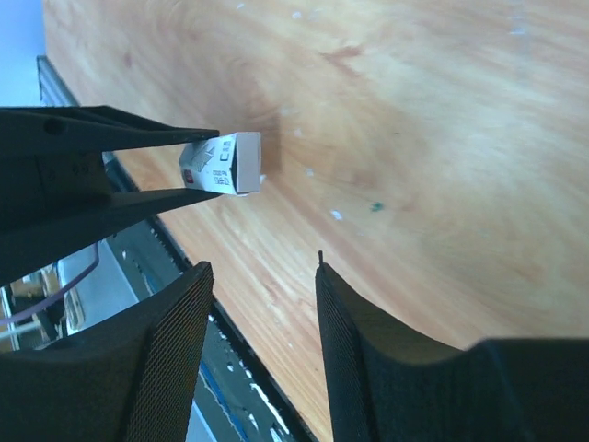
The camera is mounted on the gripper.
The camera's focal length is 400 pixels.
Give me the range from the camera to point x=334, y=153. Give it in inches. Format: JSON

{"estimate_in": 7.3}

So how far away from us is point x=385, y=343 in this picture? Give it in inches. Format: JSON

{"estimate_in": 3.0}

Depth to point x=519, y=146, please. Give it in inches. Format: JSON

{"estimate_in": 5.0}

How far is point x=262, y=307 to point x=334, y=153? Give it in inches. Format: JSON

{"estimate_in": 4.8}

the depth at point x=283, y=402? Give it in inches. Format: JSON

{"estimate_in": 10.6}

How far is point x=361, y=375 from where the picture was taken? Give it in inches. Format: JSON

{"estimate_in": 2.5}

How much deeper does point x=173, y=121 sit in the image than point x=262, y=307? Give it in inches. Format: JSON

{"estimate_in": 1.9}

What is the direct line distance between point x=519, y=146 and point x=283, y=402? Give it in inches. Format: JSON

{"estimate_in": 8.6}

